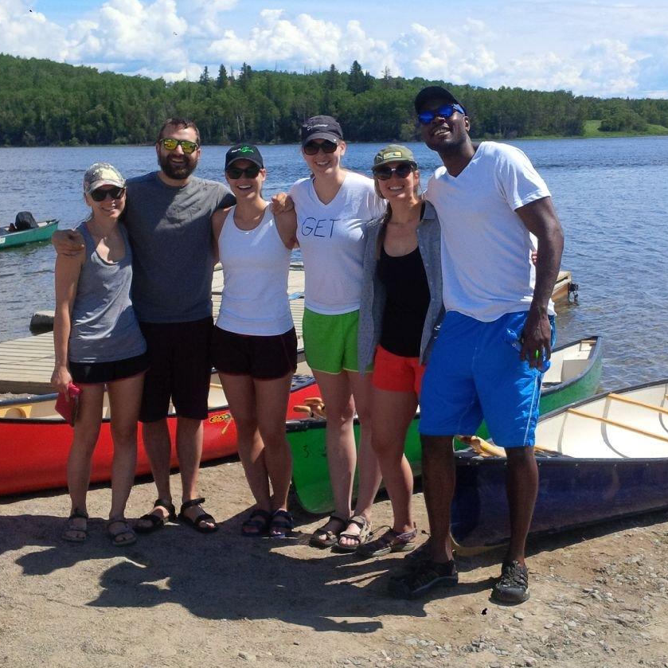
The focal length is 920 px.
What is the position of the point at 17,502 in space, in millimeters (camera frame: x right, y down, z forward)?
(-2156, 1147, 6404)

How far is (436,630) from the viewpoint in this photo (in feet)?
15.1

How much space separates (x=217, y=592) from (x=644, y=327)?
1166 centimetres

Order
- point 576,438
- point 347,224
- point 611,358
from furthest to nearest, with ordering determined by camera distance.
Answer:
point 611,358 → point 576,438 → point 347,224

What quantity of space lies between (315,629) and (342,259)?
1.86 m

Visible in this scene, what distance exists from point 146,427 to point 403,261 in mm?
1939

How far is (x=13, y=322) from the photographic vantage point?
15.7m

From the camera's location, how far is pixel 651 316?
15.8m

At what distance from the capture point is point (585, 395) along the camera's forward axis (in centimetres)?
939

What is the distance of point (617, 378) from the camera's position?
11.7m

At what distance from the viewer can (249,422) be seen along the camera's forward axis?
212 inches

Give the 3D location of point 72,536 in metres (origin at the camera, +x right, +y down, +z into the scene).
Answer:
(-1.49, 1.15, 5.36)

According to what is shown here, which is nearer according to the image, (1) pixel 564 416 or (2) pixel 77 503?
(2) pixel 77 503

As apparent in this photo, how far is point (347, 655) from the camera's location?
4.27 meters

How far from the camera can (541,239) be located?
4.28 m

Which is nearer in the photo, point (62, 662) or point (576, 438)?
point (62, 662)

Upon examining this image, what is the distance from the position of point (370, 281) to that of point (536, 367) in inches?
38.2

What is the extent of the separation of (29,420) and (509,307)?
3.48 m

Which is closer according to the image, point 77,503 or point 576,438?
point 77,503

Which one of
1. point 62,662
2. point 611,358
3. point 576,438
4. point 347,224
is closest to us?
point 62,662

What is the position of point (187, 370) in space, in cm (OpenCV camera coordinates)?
(-84, 21, 535)

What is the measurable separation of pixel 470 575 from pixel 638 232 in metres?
25.4

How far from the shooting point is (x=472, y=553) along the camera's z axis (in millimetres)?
5499
